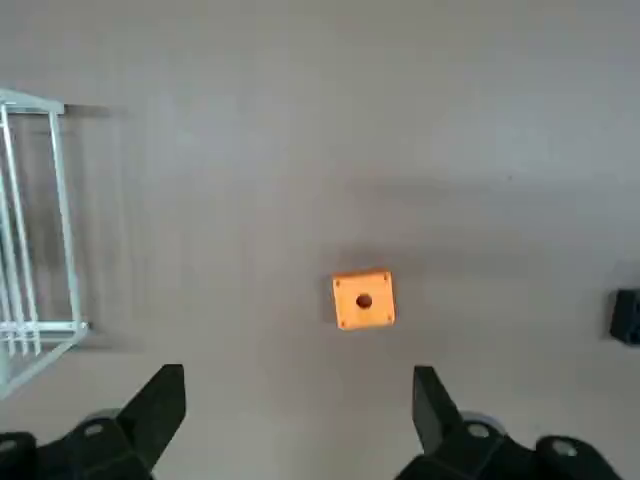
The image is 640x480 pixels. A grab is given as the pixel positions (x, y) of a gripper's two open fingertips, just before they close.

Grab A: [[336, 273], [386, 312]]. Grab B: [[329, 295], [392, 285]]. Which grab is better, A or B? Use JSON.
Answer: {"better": "B", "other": "too_narrow"}

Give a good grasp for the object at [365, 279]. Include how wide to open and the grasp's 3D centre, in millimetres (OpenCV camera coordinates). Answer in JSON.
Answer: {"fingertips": [[329, 299], [393, 291]], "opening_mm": 90, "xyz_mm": [56, 69, 542]}

